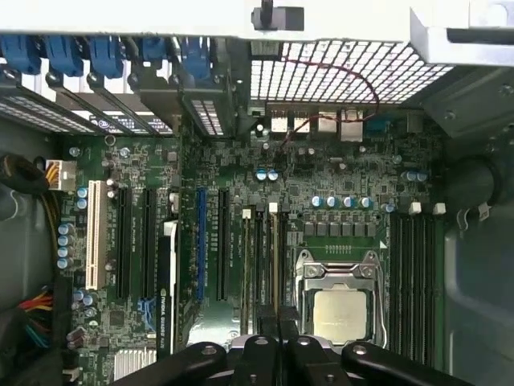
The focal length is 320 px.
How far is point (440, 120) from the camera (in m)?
0.217
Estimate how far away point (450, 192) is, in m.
0.262
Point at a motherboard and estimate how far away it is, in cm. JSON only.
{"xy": [189, 232], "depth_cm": 21.8}
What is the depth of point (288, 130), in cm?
25.8
